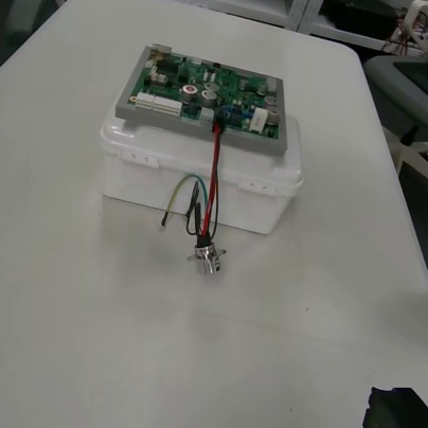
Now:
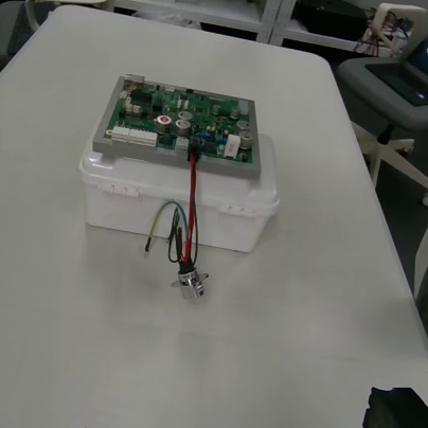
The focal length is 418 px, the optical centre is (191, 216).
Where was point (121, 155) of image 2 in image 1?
[143, 123]
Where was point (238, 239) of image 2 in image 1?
[258, 220]
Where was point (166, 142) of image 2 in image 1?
[191, 112]
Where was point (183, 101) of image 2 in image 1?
[210, 74]
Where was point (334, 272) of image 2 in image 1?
[354, 262]
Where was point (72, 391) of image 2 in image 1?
[79, 359]
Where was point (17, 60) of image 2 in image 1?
[42, 32]
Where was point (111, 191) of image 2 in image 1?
[131, 160]
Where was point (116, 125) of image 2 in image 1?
[140, 92]
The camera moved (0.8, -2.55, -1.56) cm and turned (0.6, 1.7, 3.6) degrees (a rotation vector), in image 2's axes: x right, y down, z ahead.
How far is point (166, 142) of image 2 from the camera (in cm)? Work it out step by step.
Match in image 1: (191, 112)
Lens distortion: small
With the camera's turn undone = (191, 112) rotated by (-0.6, -1.7, -3.6) degrees = (172, 117)
Parallax in y = 117 - 142 = -25 px
Pixels from centre = 117 - 216 = -99 px
Depth = (focal length * move down - pixels from centre * move ahead) / parallax = (418 * (-2.55) - (-99) * (-1.56)) / (-25) = (-1065.9 - 154.44) / (-25) = -1220.34 / (-25) = 48.8 cm
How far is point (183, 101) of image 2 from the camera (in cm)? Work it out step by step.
Match in image 1: (210, 74)
Lens distortion: small
With the camera's turn undone = (210, 74) rotated by (-0.6, -1.7, -3.6) degrees = (189, 78)
Parallax in y = 78 - 101 = -23 px
Pixels from centre = 78 - 216 = -138 px
Depth = (focal length * move down - pixels from centre * move ahead) / parallax = (418 * (-2.55) - (-138) * (-1.56)) / (-23) = (-1065.9 - 215.28) / (-23) = -1281.18 / (-23) = 55.7 cm
